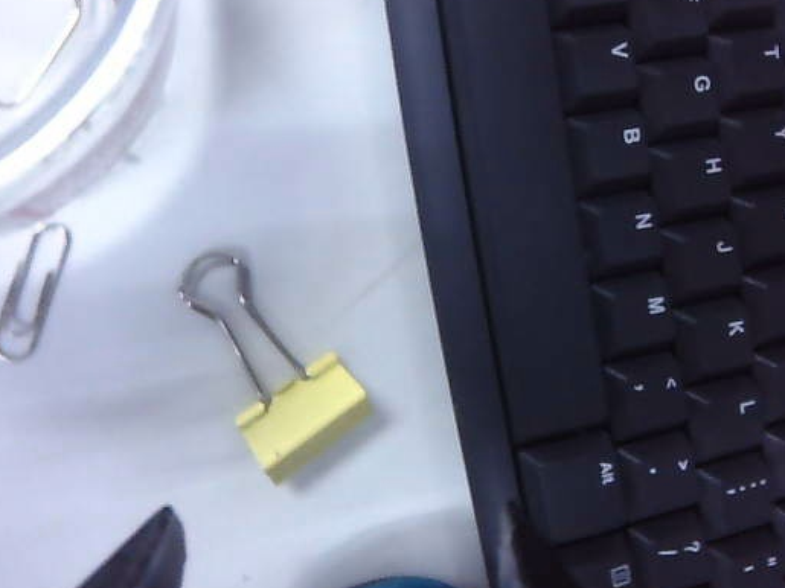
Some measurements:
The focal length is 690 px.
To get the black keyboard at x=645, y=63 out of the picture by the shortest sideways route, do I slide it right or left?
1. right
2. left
1
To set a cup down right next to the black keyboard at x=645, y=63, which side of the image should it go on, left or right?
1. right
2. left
1
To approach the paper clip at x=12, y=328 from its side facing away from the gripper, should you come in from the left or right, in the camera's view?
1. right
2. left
2
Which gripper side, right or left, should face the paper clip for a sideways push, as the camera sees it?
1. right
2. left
2
